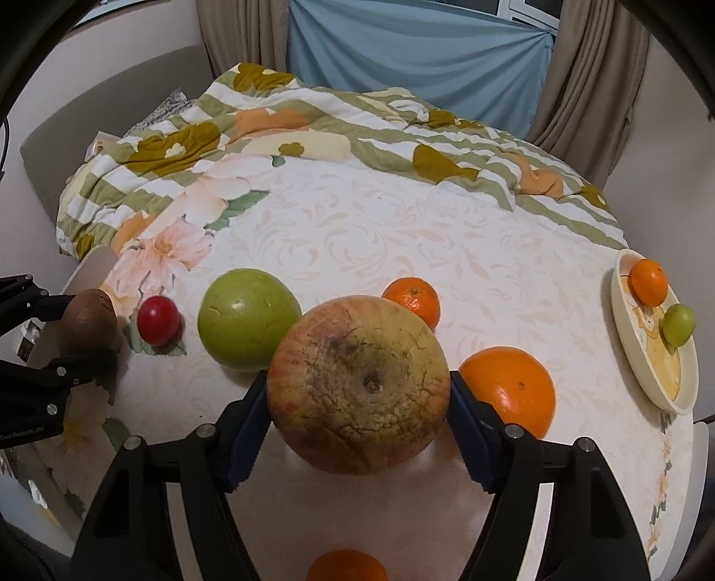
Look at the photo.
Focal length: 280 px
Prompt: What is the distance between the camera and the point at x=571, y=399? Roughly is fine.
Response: 0.14 metres

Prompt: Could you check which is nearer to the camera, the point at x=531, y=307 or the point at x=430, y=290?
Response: the point at x=430, y=290

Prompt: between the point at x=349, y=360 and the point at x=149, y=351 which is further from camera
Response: the point at x=149, y=351

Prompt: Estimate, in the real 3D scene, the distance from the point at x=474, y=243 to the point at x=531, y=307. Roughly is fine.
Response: 0.07 metres

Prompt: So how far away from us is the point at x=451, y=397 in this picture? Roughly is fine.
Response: 0.09 metres

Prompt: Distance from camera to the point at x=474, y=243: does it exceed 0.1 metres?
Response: yes

